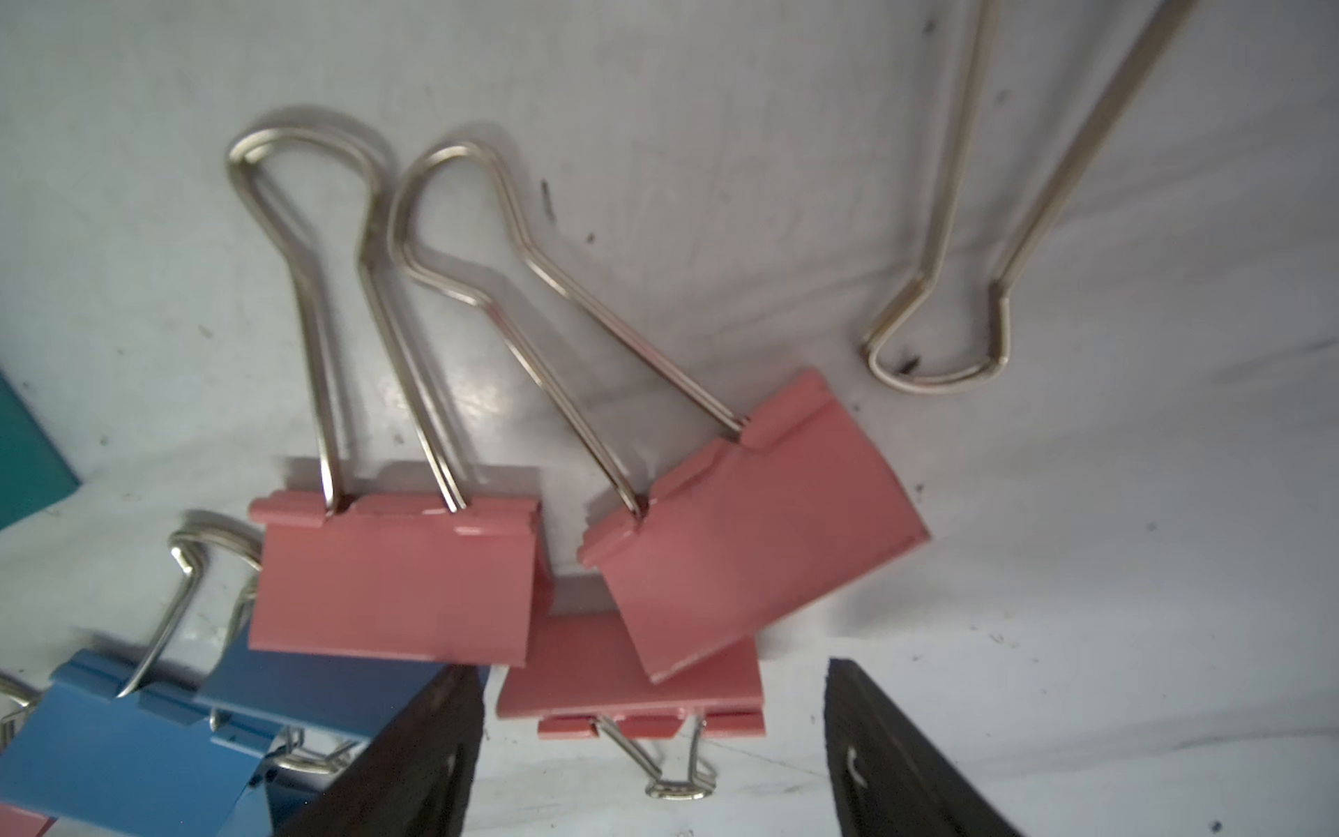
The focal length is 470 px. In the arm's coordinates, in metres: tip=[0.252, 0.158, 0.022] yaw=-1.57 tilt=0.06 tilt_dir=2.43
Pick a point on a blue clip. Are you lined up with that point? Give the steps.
Blue clip: pixel (114, 762)
Spot straight below the gripper: (655, 686)
Error right in the image ≈ -0.137 m
Error up in the image ≈ -0.039 m
Image right, in the arm's axes = (cos(yaw), sin(yaw)) = (cos(-1.57), sin(-1.57)) = (0.001, -1.000)
Image up, in the arm's axes = (-sin(yaw), cos(yaw)) = (1.000, 0.001)
Move = error right * image right + error up * image up = -0.137 * (0.001, -1.000) + (-0.039) * (1.000, 0.001) = (-0.039, 0.137) m
Goal = tip + move = (0.252, 0.158) + (-0.039, 0.137) = (0.213, 0.295) m
Length of the move = sqrt((-0.039)^2 + 0.137^2) = 0.142 m
Lined up (within 0.02 m)? 0.142 >= 0.02, so no
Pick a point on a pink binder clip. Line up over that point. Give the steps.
Pink binder clip: pixel (583, 687)
Spot straight below the gripper: (655, 686)
Error right in the image ≈ -0.013 m
Error up in the image ≈ 0.004 m
Image right, in the arm's axes = (cos(yaw), sin(yaw)) = (cos(-1.57), sin(-1.57)) = (0.001, -1.000)
Image up, in the arm's axes = (-sin(yaw), cos(yaw)) = (1.000, 0.001)
Move = error right * image right + error up * image up = -0.013 * (0.001, -1.000) + 0.004 * (1.000, 0.001) = (0.004, 0.013) m
Goal = tip + move = (0.252, 0.158) + (0.004, 0.013) = (0.256, 0.171) m
Length of the move = sqrt(0.004^2 + 0.013^2) = 0.014 m
Lined up before the move (within 0.02 m)? 0.014 < 0.02, so yes
